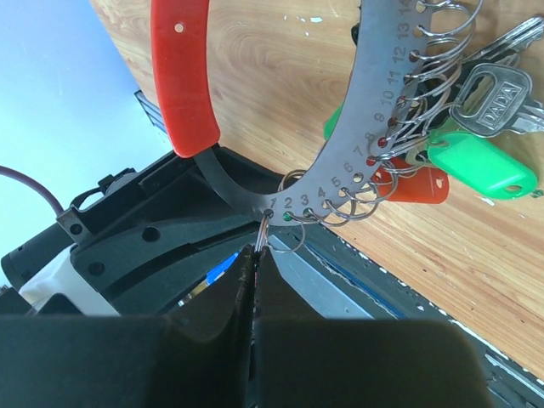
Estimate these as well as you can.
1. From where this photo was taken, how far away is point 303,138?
28.4 centimeters
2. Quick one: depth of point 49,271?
18.9 centimeters
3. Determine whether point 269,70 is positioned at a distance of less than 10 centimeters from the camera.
No
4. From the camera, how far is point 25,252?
25.0 centimeters
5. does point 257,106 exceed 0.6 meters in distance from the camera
No
